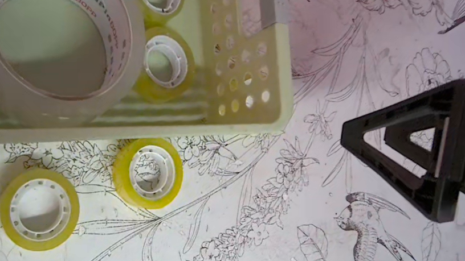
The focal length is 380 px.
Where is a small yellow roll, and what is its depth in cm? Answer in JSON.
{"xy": [149, 161], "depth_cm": 28.9}
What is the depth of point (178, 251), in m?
0.29
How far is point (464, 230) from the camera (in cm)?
48.7
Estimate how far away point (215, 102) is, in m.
0.29
